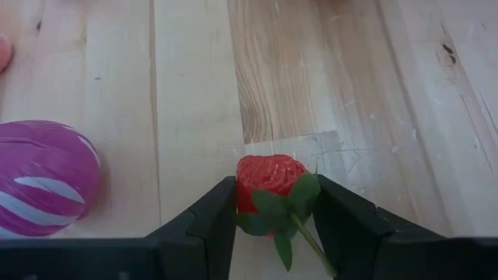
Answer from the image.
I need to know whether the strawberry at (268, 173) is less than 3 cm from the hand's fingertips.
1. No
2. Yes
2. Yes
